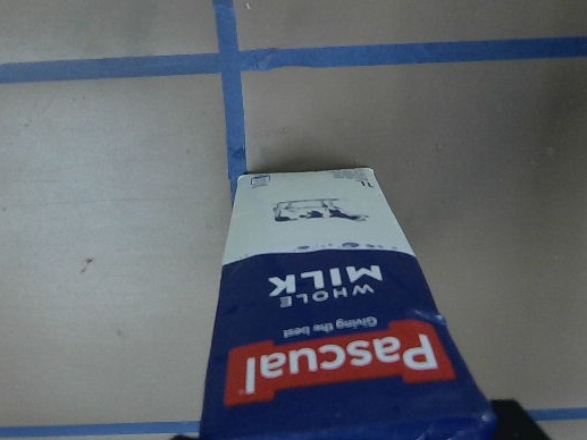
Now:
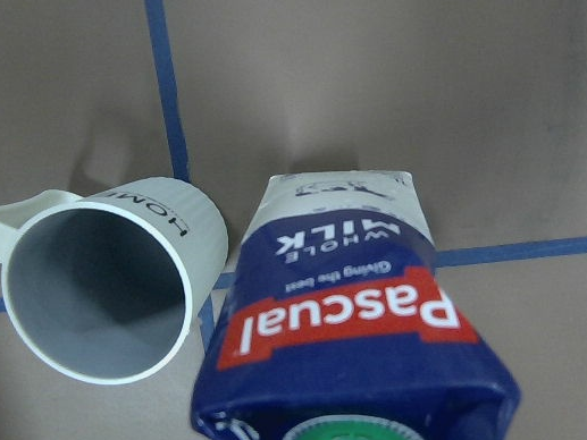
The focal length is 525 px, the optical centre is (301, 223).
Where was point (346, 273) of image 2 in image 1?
moved
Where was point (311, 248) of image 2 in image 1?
moved
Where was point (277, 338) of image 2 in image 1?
moved
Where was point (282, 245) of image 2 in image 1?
moved
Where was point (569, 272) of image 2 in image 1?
[179, 96]
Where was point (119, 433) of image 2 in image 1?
out of view
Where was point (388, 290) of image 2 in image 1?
moved
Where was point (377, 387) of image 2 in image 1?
moved
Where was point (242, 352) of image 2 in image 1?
moved
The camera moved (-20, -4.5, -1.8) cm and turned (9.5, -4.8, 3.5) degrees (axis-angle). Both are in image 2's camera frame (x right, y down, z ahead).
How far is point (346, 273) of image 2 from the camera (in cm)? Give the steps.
Match in image 1: it moved, so can't triangulate
Depth by eye ≈ 15.0 cm
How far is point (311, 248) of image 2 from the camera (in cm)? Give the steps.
Match in image 1: it moved, so can't triangulate
Depth by eye ≈ 16.6 cm
